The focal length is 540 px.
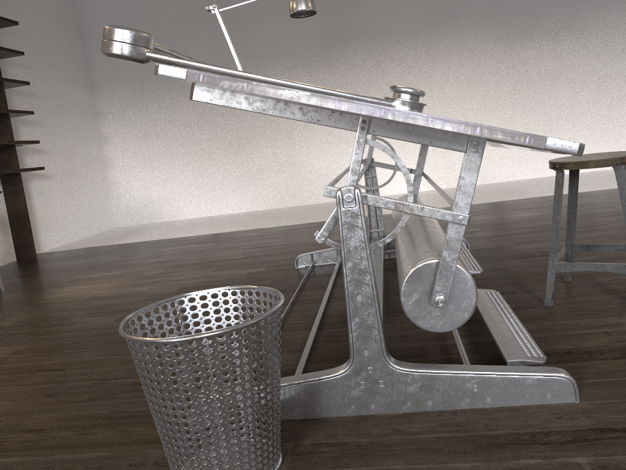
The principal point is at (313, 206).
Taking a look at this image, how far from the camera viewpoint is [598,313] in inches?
72.8

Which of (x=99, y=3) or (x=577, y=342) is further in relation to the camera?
(x=99, y=3)

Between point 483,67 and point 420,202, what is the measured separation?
400 centimetres

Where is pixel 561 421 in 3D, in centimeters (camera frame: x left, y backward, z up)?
(-56, -123, -49)

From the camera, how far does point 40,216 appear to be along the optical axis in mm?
5388

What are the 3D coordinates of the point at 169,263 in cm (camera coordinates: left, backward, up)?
(101, -382, -40)

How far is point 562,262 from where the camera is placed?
6.39ft

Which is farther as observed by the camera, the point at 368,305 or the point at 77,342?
the point at 77,342

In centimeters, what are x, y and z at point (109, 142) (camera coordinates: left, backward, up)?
(251, -669, 79)

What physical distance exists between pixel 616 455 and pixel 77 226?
589 cm

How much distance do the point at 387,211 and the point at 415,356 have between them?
132 inches

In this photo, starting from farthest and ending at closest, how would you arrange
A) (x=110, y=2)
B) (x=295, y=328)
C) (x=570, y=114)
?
1. (x=110, y=2)
2. (x=570, y=114)
3. (x=295, y=328)

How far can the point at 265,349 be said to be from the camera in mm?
1104

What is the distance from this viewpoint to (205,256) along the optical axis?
3.89 meters

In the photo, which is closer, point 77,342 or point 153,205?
point 77,342

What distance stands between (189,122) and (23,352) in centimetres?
456

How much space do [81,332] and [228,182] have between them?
4218 millimetres

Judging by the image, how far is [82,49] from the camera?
21.4ft

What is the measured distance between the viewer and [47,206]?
5.53 meters

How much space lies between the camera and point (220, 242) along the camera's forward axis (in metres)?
4.49

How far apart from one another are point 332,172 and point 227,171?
1.28 metres

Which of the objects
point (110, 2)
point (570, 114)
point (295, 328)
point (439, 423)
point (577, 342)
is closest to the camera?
point (439, 423)

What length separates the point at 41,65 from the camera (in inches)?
224
